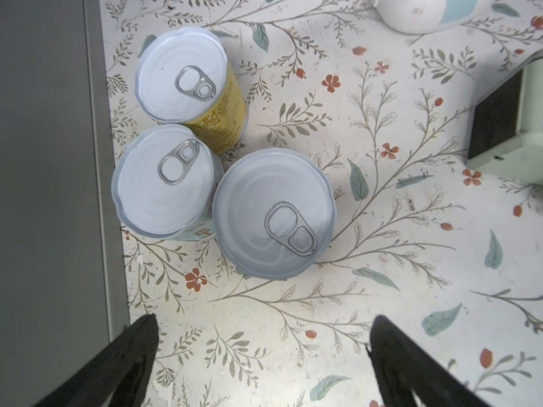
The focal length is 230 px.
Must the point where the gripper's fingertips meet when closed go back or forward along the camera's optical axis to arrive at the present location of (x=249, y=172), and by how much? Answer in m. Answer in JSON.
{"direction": "forward", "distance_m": 0.049}

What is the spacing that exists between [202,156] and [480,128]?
0.203 metres

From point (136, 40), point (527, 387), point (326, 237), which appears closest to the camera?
point (326, 237)

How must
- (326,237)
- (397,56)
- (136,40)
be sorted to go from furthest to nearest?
1. (136,40)
2. (397,56)
3. (326,237)

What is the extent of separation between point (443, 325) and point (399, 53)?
214 millimetres

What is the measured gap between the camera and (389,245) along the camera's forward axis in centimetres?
18.3

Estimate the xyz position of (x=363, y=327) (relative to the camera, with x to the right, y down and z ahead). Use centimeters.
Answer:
(6.9, 8.7, 17.6)

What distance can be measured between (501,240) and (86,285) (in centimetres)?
31.5

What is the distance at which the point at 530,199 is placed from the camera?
0.578ft

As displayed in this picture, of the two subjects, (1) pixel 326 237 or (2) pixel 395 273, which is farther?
(2) pixel 395 273

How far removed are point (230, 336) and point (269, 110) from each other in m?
0.191

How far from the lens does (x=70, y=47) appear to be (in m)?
0.217

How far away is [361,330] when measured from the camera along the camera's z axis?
17.6cm

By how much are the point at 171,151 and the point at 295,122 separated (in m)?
0.114

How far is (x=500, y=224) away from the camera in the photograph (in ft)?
0.577

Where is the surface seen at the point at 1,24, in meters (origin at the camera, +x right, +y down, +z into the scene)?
(-0.200, -0.125, 0.158)

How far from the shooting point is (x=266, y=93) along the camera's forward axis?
0.725 ft

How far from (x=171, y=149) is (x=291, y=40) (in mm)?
165

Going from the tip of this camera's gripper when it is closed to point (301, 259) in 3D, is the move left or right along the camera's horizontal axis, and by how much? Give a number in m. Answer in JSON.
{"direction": "right", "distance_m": 0.021}

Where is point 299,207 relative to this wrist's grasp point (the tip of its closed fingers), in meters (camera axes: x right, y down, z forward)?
(0.021, -0.046, 0.042)

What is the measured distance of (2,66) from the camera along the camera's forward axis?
0.152 meters

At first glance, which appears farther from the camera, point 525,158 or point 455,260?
point 455,260

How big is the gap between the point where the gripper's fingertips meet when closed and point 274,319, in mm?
98

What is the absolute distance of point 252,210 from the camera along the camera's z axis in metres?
0.141

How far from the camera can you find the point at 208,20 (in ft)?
0.808

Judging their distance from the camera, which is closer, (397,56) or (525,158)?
(525,158)

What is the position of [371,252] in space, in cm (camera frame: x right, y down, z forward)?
(7.8, 3.6, 18.4)
